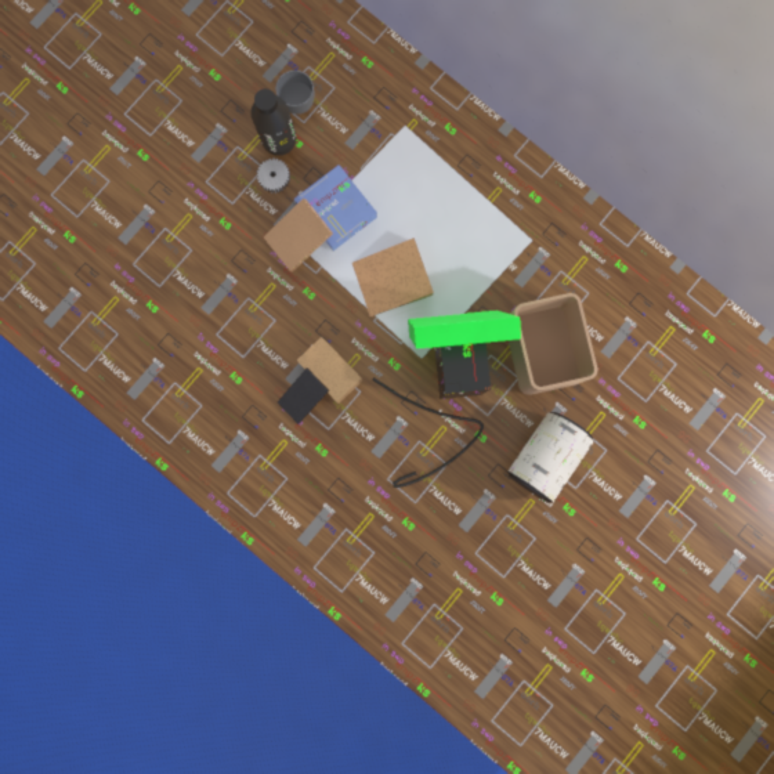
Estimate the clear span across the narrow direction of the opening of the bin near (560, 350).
Roughly 8.5 centimetres
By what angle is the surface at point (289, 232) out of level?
Roughly 20°
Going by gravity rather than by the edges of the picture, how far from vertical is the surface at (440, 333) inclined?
Roughly 76°
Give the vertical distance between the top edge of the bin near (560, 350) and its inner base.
Roughly 8.0 centimetres
